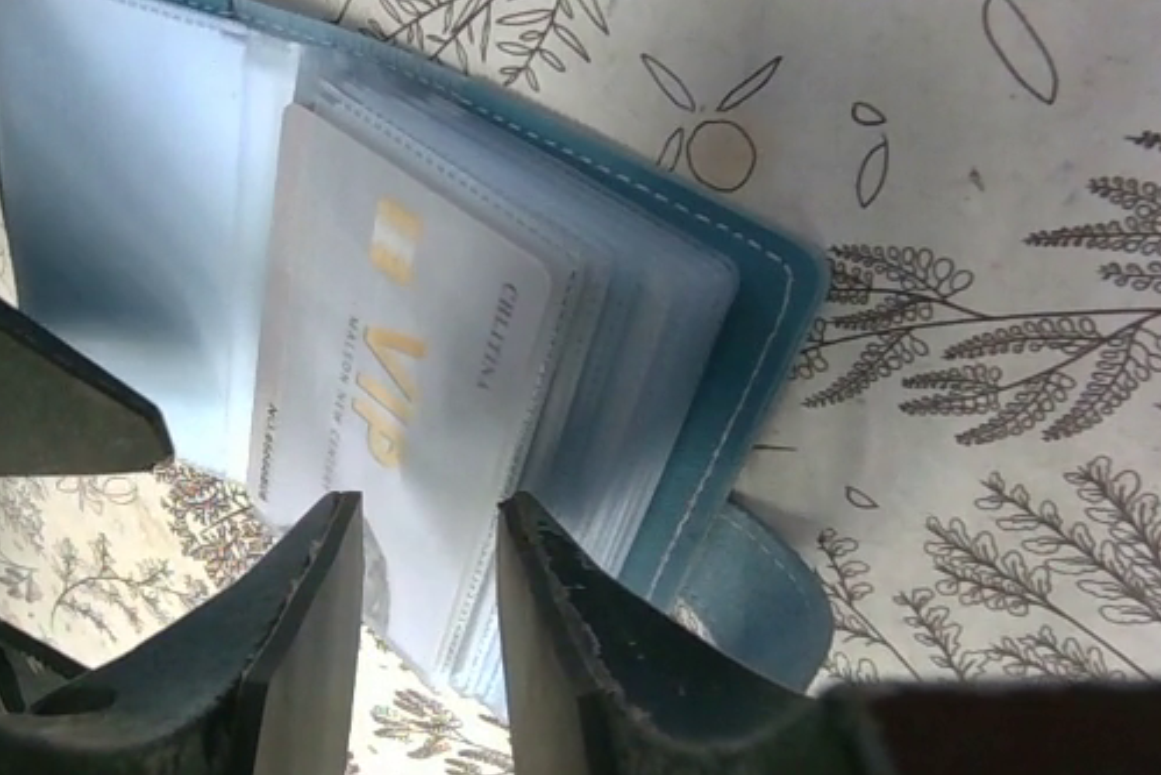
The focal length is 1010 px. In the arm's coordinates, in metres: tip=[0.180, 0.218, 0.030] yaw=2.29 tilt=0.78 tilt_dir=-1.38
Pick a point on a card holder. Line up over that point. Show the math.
Card holder: at (145, 75)
Spot straight below the gripper: (461, 491)
Error right in the picture ≈ -0.071 m
Error up in the picture ≈ 0.053 m
Picture right, in the arm's axes = (cos(yaw), sin(yaw)) = (cos(2.29), sin(2.29)) = (-0.659, 0.752)
Picture up, in the arm's axes = (-sin(yaw), cos(yaw)) = (-0.752, -0.659)
Move = error right · picture right + error up · picture up = -0.071 · (-0.659, 0.752) + 0.053 · (-0.752, -0.659) = (0.007, -0.088) m
New position = tip + move = (0.180, 0.218) + (0.007, -0.088) = (0.187, 0.130) m
Distance to move = √(0.007² + (-0.088)²) = 0.088 m
Lined up before the move (within 0.02 m)? 0.088 ≥ 0.02, so no
